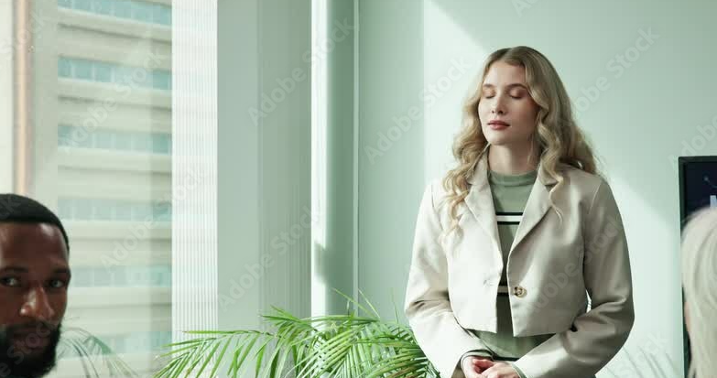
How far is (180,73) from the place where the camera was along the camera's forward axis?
4104mm

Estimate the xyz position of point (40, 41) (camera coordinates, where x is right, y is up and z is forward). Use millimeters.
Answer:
(-1199, 556, 3608)

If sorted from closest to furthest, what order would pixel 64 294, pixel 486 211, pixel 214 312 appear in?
pixel 64 294 < pixel 486 211 < pixel 214 312

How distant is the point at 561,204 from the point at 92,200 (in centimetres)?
198

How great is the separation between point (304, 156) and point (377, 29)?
753 millimetres

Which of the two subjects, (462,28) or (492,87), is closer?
(492,87)

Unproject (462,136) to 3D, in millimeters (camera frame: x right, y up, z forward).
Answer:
(306, 153, 2810)

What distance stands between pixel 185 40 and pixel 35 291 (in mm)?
3018

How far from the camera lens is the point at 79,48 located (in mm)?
3732

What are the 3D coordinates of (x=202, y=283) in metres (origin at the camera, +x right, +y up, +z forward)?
(-0.67, -0.41, 4.12)

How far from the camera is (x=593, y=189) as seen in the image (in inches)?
103

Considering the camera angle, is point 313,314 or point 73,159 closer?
point 73,159

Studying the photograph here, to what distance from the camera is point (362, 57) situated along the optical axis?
4795 mm

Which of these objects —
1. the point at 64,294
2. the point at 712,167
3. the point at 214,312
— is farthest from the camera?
the point at 214,312

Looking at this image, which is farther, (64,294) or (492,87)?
(492,87)

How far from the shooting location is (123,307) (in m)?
3.82

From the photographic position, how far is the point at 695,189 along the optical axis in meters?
3.49

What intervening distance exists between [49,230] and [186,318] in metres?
2.87

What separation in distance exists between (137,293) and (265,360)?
0.72 meters

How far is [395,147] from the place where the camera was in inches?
183

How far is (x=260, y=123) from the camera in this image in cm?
437

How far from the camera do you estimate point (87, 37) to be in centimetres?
377

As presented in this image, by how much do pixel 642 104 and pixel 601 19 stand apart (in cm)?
41
